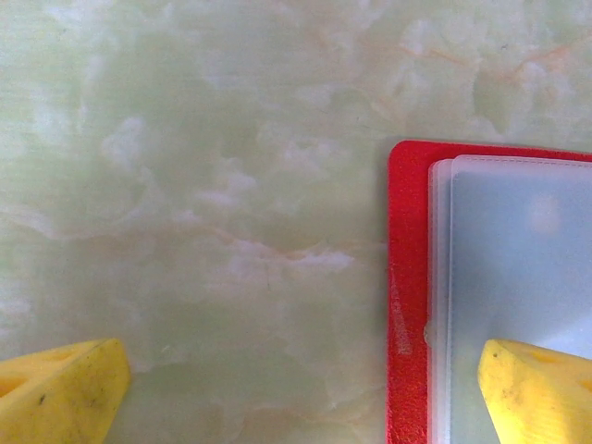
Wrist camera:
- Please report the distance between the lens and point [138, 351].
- 9.5 centimetres or so.
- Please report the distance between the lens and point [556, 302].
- 10.5 centimetres or so.
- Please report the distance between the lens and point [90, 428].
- 8.1 centimetres or so.
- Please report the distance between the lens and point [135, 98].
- 10.1 centimetres or so.
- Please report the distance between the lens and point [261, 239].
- 10.2 centimetres or so.
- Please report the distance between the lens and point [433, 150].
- 10.7 centimetres or so.
